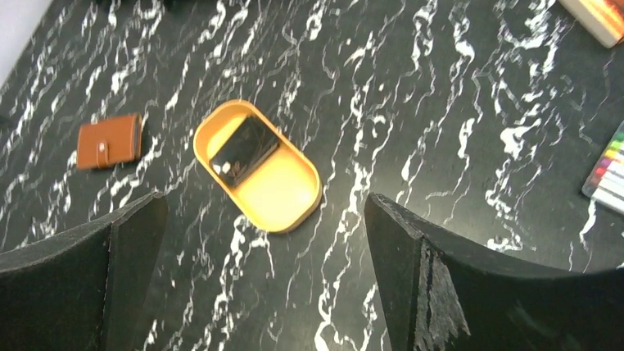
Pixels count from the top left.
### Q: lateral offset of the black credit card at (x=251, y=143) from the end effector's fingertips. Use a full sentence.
In the left-right direction, the black credit card at (x=251, y=143) is displaced from the claw by 3.0 cm left.

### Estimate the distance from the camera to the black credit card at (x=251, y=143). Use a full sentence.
The depth at the black credit card at (x=251, y=143) is 48.2 cm.

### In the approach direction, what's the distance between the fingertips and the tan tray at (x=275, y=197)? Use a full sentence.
The forward distance from the fingertips along the approach axis to the tan tray at (x=275, y=197) is 18.1 cm.

